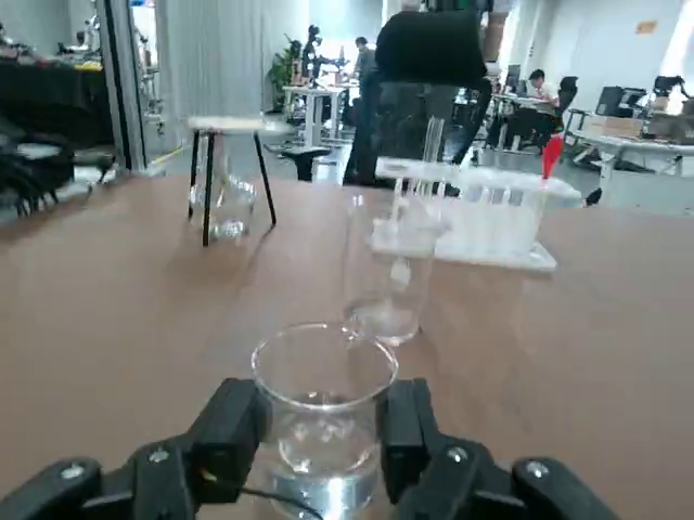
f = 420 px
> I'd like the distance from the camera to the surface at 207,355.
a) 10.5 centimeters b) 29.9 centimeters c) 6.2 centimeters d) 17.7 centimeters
b
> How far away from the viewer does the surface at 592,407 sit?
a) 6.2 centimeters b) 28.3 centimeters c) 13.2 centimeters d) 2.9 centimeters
b
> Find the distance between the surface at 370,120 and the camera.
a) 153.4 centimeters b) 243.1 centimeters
a
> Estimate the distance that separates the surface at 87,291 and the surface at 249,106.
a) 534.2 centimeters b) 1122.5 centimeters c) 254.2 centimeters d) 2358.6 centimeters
a
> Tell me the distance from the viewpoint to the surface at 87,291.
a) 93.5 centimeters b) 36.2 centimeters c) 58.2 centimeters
b
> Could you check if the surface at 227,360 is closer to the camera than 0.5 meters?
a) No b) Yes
b
